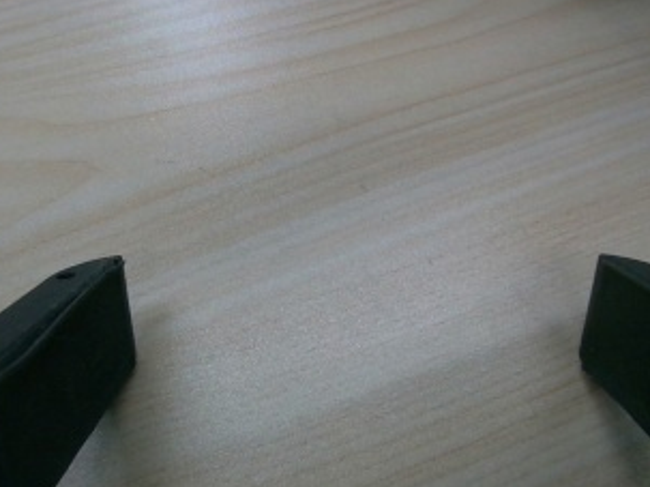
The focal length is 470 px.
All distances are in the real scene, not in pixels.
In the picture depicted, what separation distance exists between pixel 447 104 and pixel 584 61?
46mm

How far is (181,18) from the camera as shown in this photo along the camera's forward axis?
5.64 inches

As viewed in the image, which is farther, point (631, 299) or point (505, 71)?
point (505, 71)

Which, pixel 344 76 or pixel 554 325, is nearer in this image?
pixel 554 325

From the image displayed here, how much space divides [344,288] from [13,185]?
0.087 metres

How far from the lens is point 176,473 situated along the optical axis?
88 millimetres

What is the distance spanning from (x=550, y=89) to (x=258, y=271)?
3.83 inches

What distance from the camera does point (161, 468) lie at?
0.088 m

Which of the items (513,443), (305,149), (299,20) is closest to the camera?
(513,443)

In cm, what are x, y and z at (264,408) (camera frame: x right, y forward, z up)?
(-1.2, 9.3, -3.3)

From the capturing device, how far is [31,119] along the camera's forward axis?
0.124 meters

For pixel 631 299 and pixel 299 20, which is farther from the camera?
pixel 299 20

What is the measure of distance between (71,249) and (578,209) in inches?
4.79

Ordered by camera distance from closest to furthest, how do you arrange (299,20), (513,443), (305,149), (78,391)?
(78,391) → (513,443) → (305,149) → (299,20)

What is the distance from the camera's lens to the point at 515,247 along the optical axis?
10.9cm

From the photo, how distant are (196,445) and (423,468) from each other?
0.044m

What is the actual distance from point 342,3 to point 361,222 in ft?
0.262

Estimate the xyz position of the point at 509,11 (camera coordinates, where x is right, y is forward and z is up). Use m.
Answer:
(0.059, 0.147, 0.074)

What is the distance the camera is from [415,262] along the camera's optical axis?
0.107 meters

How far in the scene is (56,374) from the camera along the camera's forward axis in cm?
6.3

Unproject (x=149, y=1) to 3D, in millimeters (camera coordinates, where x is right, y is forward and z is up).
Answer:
(-56, 147, 78)

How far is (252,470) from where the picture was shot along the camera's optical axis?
8.8 cm

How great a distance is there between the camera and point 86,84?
13.0 cm
